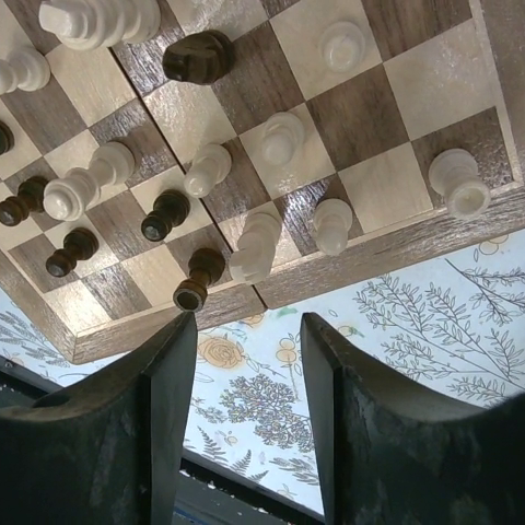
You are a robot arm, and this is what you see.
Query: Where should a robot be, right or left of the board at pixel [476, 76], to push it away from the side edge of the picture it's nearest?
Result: right
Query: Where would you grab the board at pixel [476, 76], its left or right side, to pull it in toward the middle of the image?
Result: left
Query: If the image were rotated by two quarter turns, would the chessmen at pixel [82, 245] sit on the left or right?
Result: right
